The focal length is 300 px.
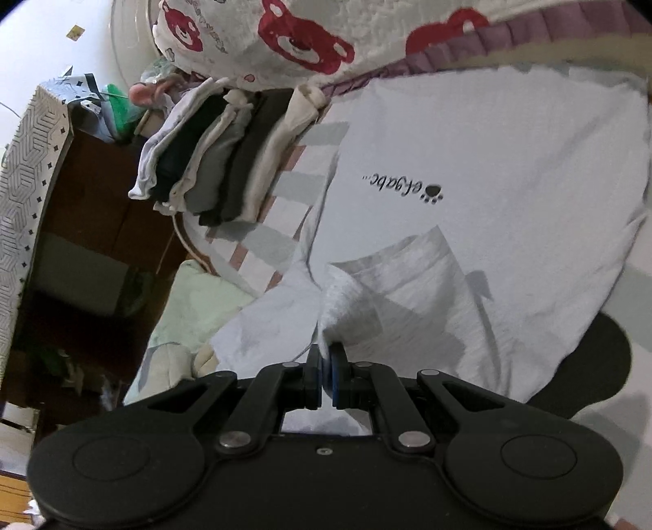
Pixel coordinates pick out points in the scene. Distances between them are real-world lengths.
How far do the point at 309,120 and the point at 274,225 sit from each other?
0.271 meters

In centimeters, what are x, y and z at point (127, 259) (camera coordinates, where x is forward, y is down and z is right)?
(88.5, -8.0, -68.2)

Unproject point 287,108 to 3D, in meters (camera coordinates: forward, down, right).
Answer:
(0.626, -0.409, -0.088)

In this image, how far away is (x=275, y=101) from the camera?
2.002ft

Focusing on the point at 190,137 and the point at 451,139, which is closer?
the point at 451,139

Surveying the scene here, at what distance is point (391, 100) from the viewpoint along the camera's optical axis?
0.472 meters

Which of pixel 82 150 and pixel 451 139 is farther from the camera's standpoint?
pixel 82 150

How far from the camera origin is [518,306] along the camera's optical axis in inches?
9.72

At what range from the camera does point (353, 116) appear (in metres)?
0.539

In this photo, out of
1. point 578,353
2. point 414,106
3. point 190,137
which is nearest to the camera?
point 578,353

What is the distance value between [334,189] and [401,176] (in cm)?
13.5

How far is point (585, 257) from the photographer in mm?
207

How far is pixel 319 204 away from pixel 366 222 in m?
0.123

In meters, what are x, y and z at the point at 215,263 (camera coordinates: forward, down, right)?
(0.771, -0.051, -0.293)

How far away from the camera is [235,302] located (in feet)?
1.967

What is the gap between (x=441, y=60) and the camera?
37.6cm

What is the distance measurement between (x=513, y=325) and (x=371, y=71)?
559 mm

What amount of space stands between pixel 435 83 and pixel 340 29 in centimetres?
21.0

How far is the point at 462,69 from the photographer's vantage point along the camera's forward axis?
370 millimetres

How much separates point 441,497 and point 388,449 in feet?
0.054

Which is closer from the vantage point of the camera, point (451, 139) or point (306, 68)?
point (451, 139)

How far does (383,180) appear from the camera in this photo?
424 millimetres

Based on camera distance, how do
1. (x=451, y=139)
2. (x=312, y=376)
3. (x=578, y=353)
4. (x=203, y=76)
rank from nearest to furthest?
(x=312, y=376) → (x=578, y=353) → (x=451, y=139) → (x=203, y=76)
